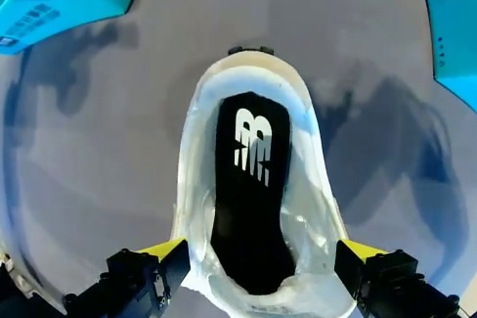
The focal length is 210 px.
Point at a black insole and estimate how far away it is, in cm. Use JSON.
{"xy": [253, 141], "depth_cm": 15.6}
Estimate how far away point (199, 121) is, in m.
0.107
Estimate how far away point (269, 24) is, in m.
0.172
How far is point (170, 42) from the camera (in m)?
0.166
